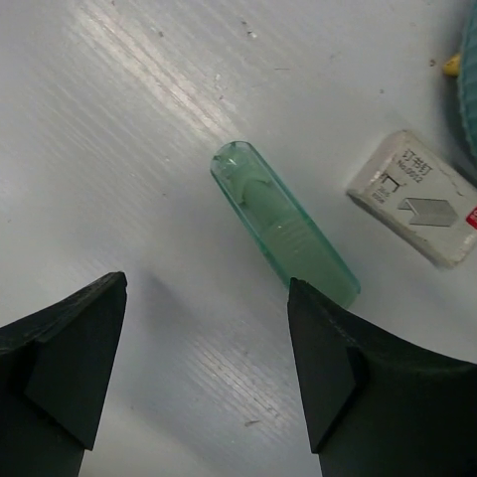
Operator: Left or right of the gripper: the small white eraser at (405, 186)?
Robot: right
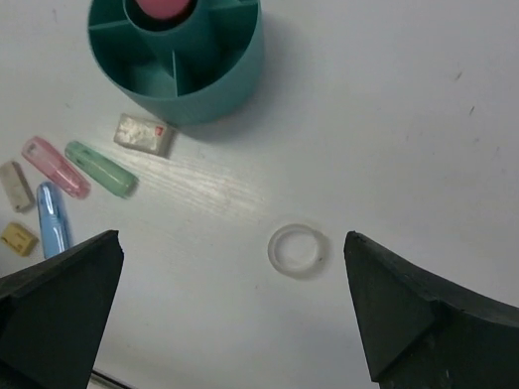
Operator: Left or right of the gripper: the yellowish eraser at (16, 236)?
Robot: left
